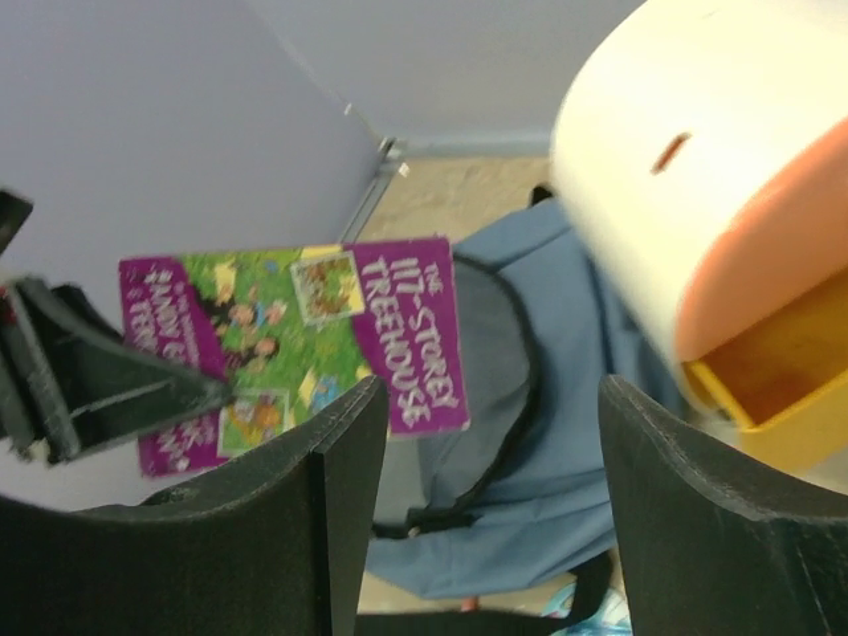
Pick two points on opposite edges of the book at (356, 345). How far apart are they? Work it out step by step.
True size: about 15.9 cm
Opposite edges: (185, 363), (458, 335)
Apparent size = sqrt((458 - 185)^2 + (363 - 335)^2) = 274 px
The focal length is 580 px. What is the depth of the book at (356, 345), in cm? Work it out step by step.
Distance from the camera = focal length * true size / apparent size = 580 * 15.9 / 274 = 33.7 cm
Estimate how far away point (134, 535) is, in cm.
4.6
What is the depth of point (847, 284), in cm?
29.8
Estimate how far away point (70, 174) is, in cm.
63.9
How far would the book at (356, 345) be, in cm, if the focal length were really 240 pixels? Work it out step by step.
Distance from the camera = focal length * true size / apparent size = 240 * 15.9 / 274 = 13.9 cm
